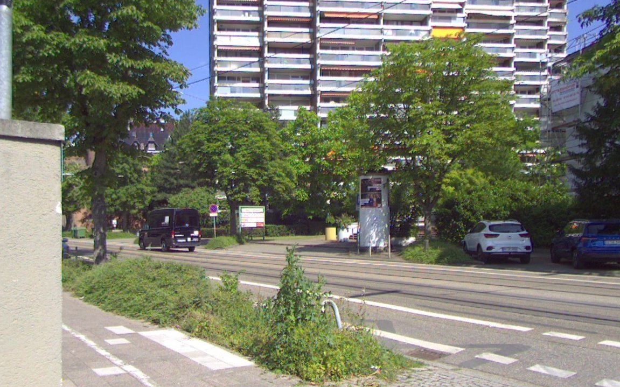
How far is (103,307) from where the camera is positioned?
9121 millimetres

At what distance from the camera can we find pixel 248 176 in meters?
38.6

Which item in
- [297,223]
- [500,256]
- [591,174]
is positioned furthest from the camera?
[297,223]

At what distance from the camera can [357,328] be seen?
758cm

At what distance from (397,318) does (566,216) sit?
1986 cm

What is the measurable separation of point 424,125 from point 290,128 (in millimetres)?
27623

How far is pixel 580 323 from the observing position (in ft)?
27.7

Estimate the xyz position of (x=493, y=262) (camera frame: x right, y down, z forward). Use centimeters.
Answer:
(655, 245, 2004)

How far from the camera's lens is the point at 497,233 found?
68.7ft

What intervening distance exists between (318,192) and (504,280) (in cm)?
3744

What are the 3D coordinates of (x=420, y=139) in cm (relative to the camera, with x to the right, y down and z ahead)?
(459, -218, 2346)

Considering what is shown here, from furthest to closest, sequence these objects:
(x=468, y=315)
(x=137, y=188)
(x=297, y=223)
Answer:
(x=137, y=188), (x=297, y=223), (x=468, y=315)

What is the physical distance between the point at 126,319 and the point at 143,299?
2.18 feet

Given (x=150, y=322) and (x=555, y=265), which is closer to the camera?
(x=150, y=322)

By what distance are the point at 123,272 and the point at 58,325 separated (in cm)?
245

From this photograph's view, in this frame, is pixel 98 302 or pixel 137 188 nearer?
pixel 98 302

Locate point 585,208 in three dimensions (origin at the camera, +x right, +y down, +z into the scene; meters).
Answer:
(12.25, 0.71, 25.64)

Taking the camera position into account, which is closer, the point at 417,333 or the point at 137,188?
the point at 417,333

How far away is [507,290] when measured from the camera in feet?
39.6

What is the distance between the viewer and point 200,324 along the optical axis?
7.54 m

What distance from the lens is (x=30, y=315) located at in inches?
322

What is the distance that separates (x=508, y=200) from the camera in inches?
1106

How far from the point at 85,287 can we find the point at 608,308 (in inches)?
393
